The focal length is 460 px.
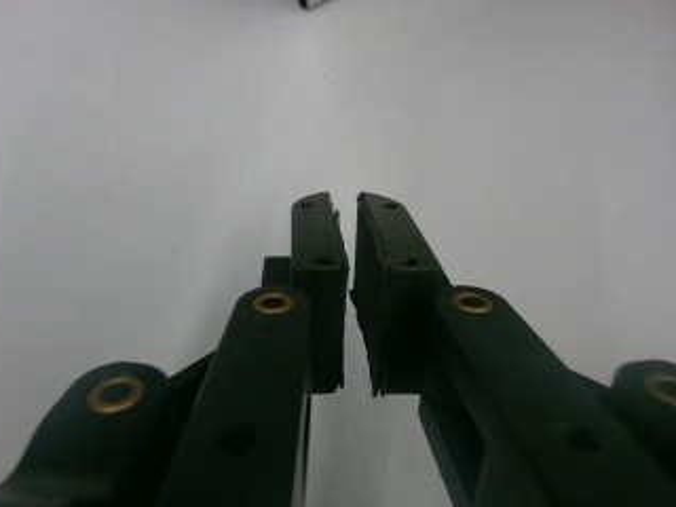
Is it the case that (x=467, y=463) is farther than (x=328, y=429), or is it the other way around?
(x=328, y=429)

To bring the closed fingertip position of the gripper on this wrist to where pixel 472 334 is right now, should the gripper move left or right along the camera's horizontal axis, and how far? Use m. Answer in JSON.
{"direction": "right", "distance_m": 0.021}

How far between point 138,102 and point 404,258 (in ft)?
0.361

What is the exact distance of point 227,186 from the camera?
0.458ft

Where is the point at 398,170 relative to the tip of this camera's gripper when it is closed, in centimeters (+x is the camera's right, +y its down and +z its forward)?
(2.1, -2.3, 4.7)

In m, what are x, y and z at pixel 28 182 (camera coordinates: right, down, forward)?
(-0.089, -0.020, 0.127)

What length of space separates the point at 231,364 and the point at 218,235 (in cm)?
7.6

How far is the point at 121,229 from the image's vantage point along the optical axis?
0.418 feet

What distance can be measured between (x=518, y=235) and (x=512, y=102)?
5.8cm

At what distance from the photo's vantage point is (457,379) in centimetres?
6.9

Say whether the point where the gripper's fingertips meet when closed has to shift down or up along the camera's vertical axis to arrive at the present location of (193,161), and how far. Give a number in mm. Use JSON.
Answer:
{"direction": "up", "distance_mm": 24}

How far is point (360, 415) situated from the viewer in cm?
12.0

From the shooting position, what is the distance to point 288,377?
0.060 metres

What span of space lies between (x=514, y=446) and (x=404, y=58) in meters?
0.157

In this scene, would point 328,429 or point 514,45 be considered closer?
point 328,429

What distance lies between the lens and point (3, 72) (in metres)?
0.139

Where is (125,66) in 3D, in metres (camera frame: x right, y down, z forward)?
(-0.072, -0.063, 0.150)

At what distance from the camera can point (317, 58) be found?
0.168m

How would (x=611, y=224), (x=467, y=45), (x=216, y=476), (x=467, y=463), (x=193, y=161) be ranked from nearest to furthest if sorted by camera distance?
(x=216, y=476) → (x=467, y=463) → (x=193, y=161) → (x=611, y=224) → (x=467, y=45)

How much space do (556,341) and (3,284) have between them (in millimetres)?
157

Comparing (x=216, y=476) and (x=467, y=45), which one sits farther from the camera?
(x=467, y=45)

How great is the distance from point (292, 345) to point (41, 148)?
114 mm

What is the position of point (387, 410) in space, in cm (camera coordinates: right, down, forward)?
(1.3, 4.2, 12.2)

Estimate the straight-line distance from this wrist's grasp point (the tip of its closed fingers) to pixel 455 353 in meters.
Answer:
0.047

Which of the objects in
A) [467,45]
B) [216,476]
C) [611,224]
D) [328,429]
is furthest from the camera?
[467,45]

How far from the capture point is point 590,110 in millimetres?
185

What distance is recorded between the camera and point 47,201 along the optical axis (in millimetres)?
126
